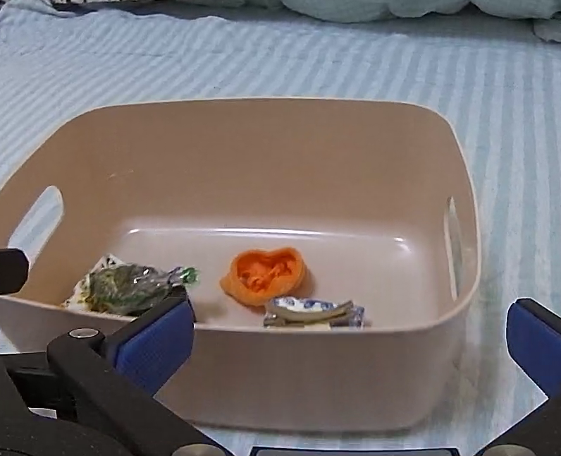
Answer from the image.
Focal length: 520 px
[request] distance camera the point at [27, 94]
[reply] I'd estimate 25.6 inches.
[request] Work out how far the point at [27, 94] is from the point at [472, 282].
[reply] 25.3 inches
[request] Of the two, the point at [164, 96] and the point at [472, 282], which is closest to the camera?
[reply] That's the point at [472, 282].
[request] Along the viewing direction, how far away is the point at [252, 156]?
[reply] That's 15.4 inches.
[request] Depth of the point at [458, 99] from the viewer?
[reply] It's roughly 21.8 inches from the lens.
